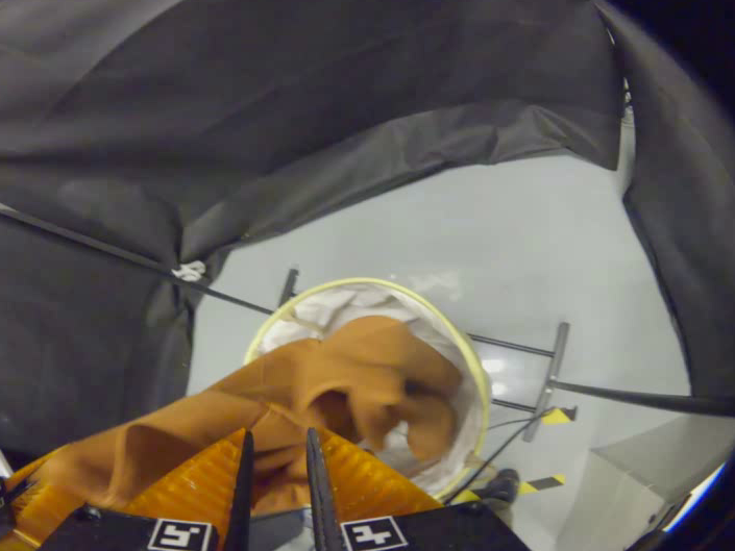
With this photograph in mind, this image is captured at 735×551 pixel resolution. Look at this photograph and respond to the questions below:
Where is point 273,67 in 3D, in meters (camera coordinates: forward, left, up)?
(0.529, 0.148, 0.481)

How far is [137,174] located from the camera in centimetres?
65.8

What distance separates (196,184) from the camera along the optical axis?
78.9 cm

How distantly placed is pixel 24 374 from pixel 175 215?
0.833 meters

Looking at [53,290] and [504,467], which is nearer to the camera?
[504,467]

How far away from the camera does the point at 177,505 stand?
0.217ft

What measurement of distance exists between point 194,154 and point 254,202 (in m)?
0.242

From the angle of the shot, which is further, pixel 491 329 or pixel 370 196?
pixel 370 196

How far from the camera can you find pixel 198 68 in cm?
45.6

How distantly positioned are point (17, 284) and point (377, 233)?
100.0cm

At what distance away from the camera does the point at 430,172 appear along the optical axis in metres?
0.802

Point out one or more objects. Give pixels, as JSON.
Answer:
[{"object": "brown garment", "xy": [336, 387]}, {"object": "round white laundry hamper", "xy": [468, 355]}]

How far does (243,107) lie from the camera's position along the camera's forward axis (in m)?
0.602

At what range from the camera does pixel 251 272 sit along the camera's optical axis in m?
0.965

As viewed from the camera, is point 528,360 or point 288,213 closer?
point 528,360

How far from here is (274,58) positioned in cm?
51.0

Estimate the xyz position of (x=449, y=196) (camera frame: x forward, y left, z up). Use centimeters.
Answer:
(76.9, -20.6, 21.4)

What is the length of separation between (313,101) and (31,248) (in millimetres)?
828
